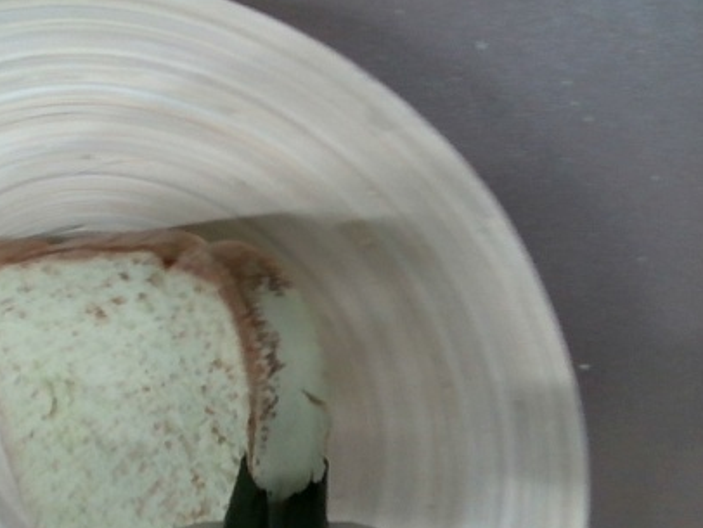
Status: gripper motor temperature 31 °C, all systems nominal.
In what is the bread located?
In a round, pale dish
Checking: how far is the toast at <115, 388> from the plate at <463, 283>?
4 inches
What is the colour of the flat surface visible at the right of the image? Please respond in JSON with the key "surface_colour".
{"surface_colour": "grey"}
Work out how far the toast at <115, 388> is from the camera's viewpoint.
7 inches
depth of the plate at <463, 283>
7 inches
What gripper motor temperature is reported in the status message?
31 °C
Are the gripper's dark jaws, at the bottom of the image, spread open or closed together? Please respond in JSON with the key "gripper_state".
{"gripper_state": "closed"}
